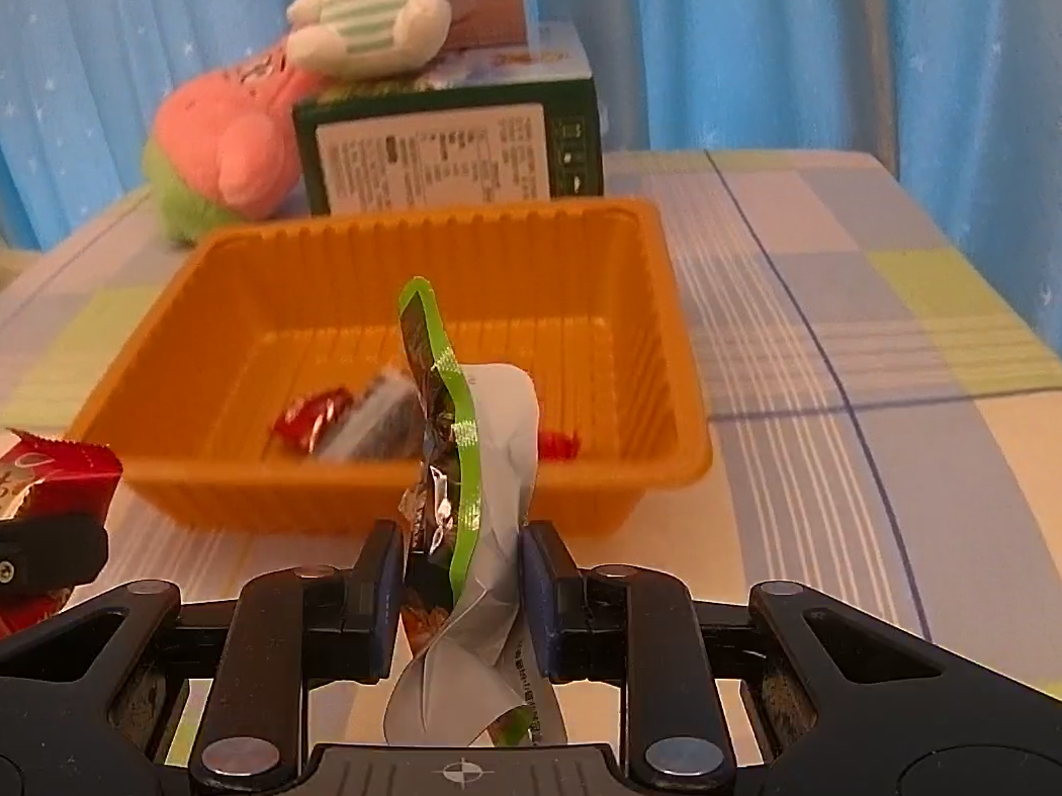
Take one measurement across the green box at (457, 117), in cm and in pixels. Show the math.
Real span ~ 20.2 cm
Edge pixels: (295, 130), (598, 107)
Span in pixels = sqrt((598 - 295)**2 + (130 - 107)**2) = 304 px
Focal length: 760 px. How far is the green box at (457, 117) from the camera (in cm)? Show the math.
Distance from the camera = focal length * real span / span in pixels = 760 * 20.2 / 304 = 50.5 cm
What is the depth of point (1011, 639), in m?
0.224
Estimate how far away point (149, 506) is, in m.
0.360
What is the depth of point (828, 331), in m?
0.410
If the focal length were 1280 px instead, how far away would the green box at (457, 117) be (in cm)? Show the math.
Distance from the camera = focal length * real span / span in pixels = 1280 * 20.2 / 304 = 85.1 cm
